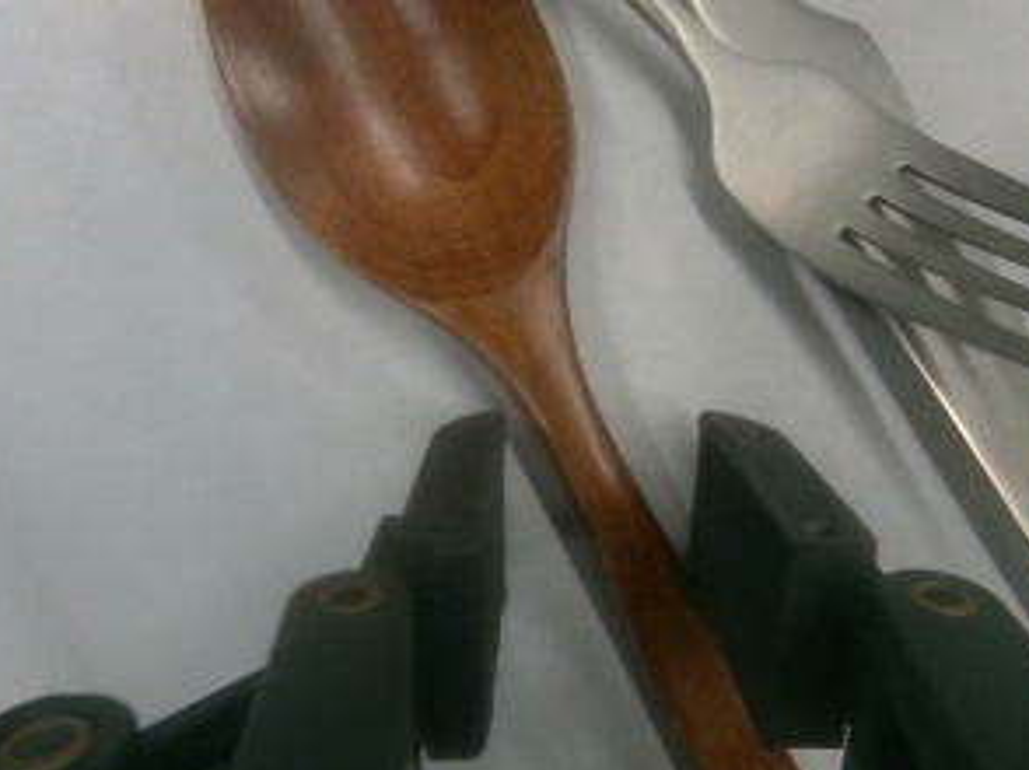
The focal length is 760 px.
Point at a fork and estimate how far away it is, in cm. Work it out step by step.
Position in the image: (838, 176)
Edges: (868, 298), (942, 147)
Size in pixels = sqrt((942 - 868)**2 + (298 - 147)**2) = 168 px
Physical size ~ 2.3 cm
Distance from the camera = focal length * physical size / size in pixels = 760 * 2.3 / 168 = 10.4 cm
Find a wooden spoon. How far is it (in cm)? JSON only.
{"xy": [400, 96], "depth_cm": 9.4}
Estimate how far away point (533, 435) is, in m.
0.111
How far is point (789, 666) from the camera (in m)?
0.071
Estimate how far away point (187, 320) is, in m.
0.110
